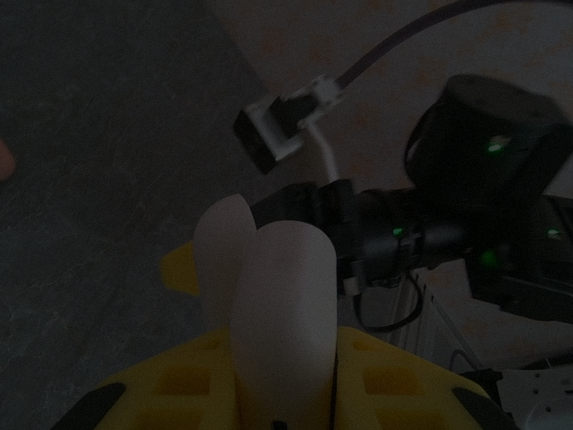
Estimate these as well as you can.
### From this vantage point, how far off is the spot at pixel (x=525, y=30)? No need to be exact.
49 centimeters

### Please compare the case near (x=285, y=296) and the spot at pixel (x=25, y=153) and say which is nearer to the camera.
the case near (x=285, y=296)

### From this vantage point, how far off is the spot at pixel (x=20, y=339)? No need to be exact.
23 centimeters

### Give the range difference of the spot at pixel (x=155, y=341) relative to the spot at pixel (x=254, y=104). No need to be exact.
8 centimeters

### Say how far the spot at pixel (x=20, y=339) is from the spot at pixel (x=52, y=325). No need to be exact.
2 centimeters

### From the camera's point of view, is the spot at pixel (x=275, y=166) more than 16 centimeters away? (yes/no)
yes

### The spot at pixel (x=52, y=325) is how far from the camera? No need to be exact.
25 centimeters

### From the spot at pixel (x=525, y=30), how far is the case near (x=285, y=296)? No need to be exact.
61 centimeters

